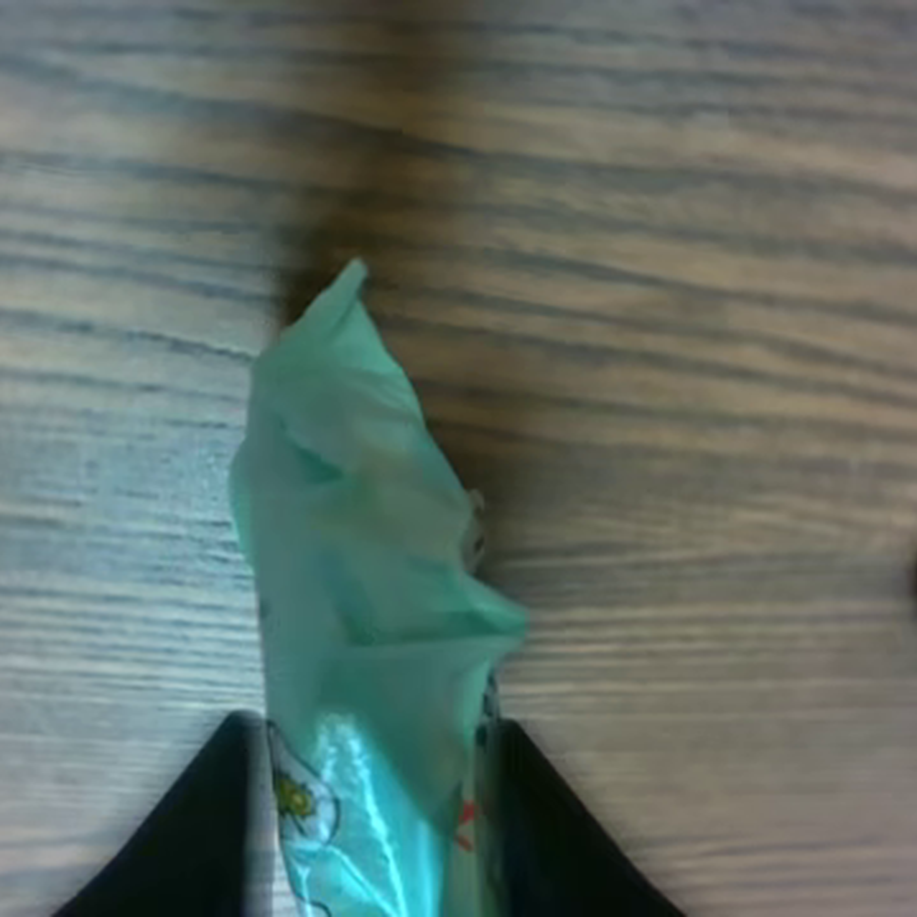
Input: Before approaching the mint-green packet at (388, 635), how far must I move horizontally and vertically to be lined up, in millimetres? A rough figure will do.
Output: 0mm left and 24mm up
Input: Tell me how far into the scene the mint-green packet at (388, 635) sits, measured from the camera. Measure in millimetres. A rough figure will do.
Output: 77mm
